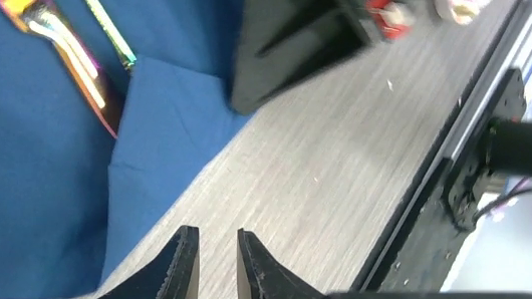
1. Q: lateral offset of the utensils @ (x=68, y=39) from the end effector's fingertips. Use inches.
About 2.5 in left.
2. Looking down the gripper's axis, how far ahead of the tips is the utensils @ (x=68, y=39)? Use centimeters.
7.7 cm.
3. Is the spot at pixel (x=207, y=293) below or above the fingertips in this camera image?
The spot at pixel (x=207, y=293) appears below the fingertips in the camera image.
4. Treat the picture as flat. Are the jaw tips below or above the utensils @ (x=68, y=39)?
In the picture, the jaw tips are below the utensils @ (x=68, y=39).
